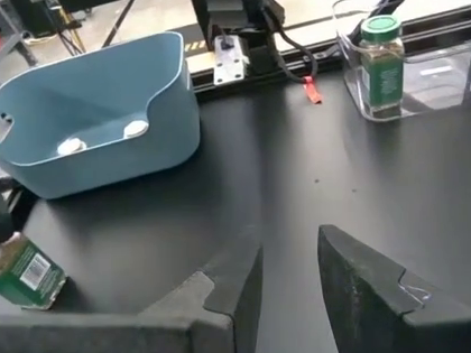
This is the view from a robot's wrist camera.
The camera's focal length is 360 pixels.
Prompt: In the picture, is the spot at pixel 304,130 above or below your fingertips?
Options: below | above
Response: above

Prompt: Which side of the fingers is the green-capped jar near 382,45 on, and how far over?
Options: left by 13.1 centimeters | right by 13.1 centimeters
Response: right by 13.1 centimeters

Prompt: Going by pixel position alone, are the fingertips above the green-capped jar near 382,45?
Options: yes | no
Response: no

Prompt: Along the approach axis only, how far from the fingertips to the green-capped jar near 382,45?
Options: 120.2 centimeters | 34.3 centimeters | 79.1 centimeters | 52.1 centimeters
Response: 34.3 centimeters

